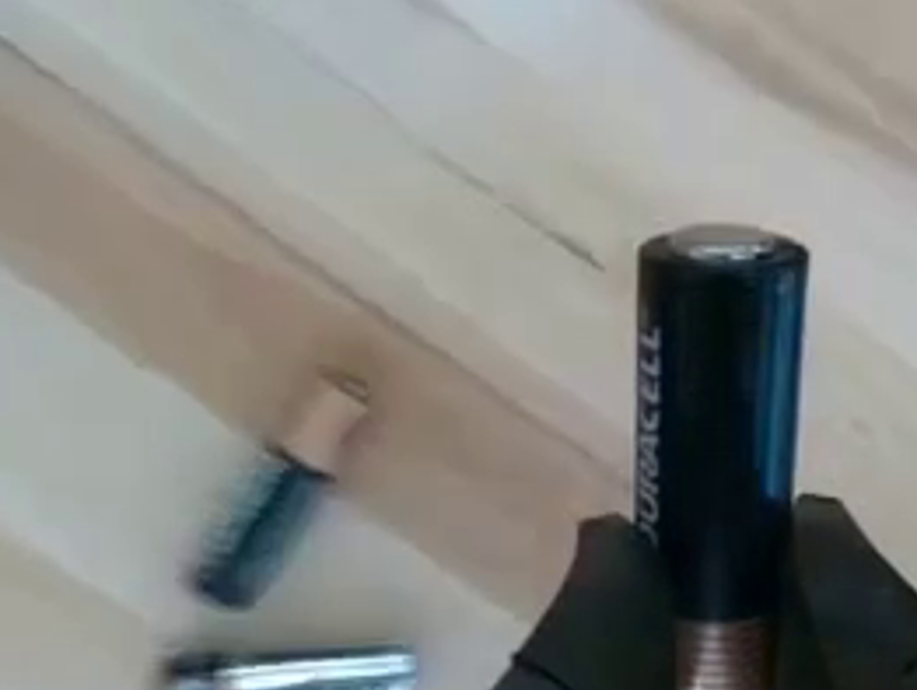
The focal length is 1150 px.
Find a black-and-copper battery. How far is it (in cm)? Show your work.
Location: (719, 271)
Opposite edges: (634, 492), (792, 495)
Size in pixels = sqrt((792 - 634)^2 + (495 - 492)^2) = 158 px
Actual size ≈ 1.3 cm
Depth = focal length * actual size / size in pixels = 1150 * 1.3 / 158 = 9.5 cm
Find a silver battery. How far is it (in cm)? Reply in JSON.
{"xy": [222, 688], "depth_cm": 21.6}
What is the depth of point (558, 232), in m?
0.216
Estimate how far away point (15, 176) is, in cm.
20.9
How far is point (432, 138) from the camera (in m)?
0.212
